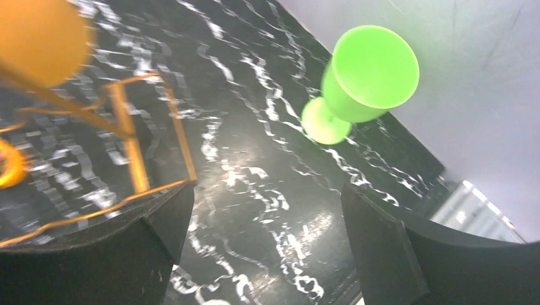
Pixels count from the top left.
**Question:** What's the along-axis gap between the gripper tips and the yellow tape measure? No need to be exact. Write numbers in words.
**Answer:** fourteen centimetres

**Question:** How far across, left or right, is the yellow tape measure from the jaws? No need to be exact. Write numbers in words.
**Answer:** thirty-two centimetres to the left

